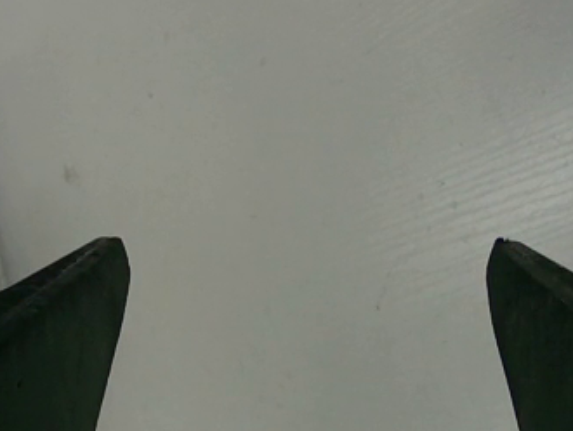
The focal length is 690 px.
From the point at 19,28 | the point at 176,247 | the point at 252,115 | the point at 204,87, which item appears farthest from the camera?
the point at 19,28

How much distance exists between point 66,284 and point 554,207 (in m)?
0.206

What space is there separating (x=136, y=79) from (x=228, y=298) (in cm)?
15.5

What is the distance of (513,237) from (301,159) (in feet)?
0.384

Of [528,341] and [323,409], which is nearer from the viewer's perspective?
[528,341]

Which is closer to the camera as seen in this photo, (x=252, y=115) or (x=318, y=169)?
(x=318, y=169)

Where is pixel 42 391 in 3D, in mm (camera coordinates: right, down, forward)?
(-37, 26, 107)

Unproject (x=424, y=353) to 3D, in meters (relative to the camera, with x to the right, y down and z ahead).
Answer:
(0.062, 0.061, 0.310)

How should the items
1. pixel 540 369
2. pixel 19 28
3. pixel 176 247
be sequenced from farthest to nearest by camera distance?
1. pixel 19 28
2. pixel 176 247
3. pixel 540 369

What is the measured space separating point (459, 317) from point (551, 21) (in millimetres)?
128

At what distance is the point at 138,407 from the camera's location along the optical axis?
0.456m

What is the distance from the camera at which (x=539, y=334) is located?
11.5 centimetres

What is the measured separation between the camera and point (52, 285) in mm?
113

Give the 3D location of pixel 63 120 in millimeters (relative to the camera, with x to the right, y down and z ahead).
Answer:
(-162, -69, 496)

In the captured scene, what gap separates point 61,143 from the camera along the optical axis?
500 mm

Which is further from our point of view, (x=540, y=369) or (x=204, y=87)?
(x=204, y=87)

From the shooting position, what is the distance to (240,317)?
0.387m

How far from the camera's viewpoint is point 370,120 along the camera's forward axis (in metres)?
0.319

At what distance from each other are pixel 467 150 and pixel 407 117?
3.4cm

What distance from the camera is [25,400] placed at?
0.332 ft

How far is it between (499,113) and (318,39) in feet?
0.340

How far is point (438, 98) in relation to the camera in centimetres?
29.5

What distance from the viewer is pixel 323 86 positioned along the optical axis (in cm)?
33.6
